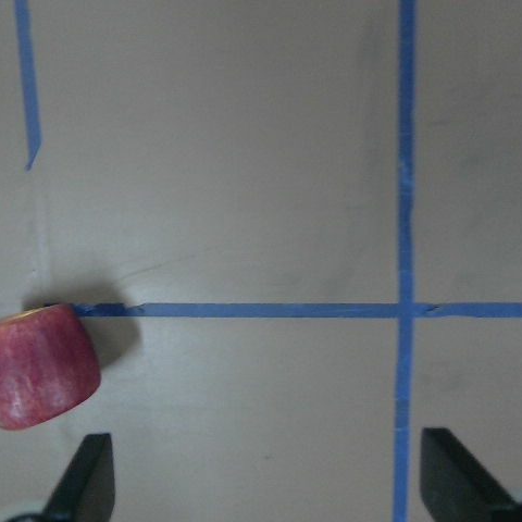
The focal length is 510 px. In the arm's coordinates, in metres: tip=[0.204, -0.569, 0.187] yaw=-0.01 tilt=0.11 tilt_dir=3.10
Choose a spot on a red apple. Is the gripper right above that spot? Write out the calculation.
Red apple: pixel (34, 363)
Where the gripper would land: (274, 316)
Gap right in the image ~ -0.144 m
Gap up in the image ~ -0.016 m
Image right, in the arm's axes = (cos(yaw), sin(yaw)) = (cos(-0.01), sin(-0.01)) = (1.000, -0.010)
Image up, in the arm's axes = (-sin(yaw), cos(yaw)) = (0.010, 1.000)
Move = gap right * image right + gap up * image up = -0.144 * (1.000, -0.010) + (-0.016) * (0.010, 1.000) = (-0.144, -0.015) m
New position = tip + move = (0.204, -0.569) + (-0.144, -0.015) = (0.060, -0.584) m
Distance to move = sqrt((-0.144)**2 + (-0.015)**2) = 0.145 m
Lined up (within 0.02 m)? 0.145 >= 0.02, so no
